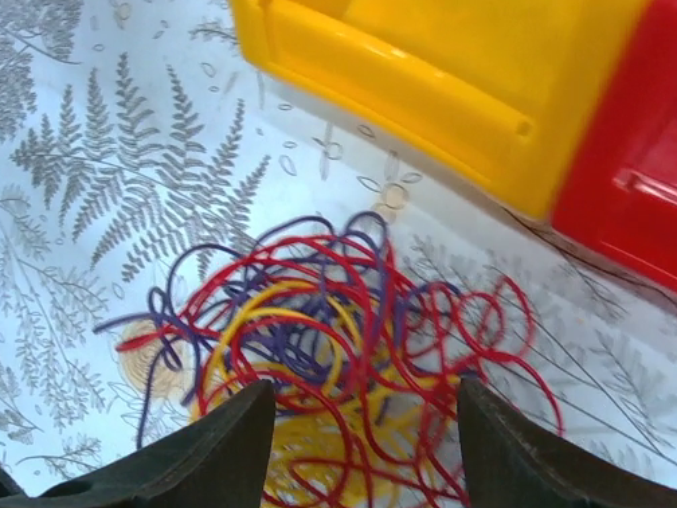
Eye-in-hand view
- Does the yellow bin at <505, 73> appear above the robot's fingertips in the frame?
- yep
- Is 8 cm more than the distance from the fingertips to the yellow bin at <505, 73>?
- nope
